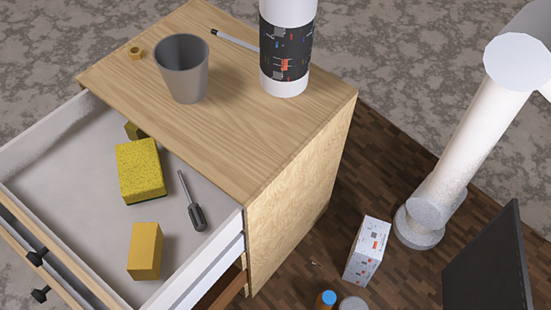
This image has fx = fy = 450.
[request] Guess how far the screwdriver at x=193, y=208 is from the lens.
[reply] Around 73.8 cm.
[request] Which of the bottle at x=325, y=306 and the spot at x=144, y=308 is the camera farther from?
[reply] The farther one is the bottle at x=325, y=306.
[request] If you stretched a string from the bottle at x=325, y=306 straight to the pencil at x=235, y=40, how long would it be?
[reply] About 57.8 cm.
[request] Looking at this photo, what's the depth of the spot at x=176, y=265?
[reply] Depth: 70.5 cm.
[request] How far off is the screwdriver at x=193, y=208 from the spot at x=306, y=255?
[reply] Close to 45.8 cm.
[request] the pencil at x=235, y=40 vs the spot at x=191, y=86, which is further away
[reply] The pencil at x=235, y=40 is the farther one.
[request] Let me know the depth of the spot at x=374, y=52.
[reply] Somewhere near 239.6 cm.
[request] Which would the camera see as farther away: the spot at x=219, y=264 or the spot at x=325, y=261?
[reply] The spot at x=325, y=261 is deeper.
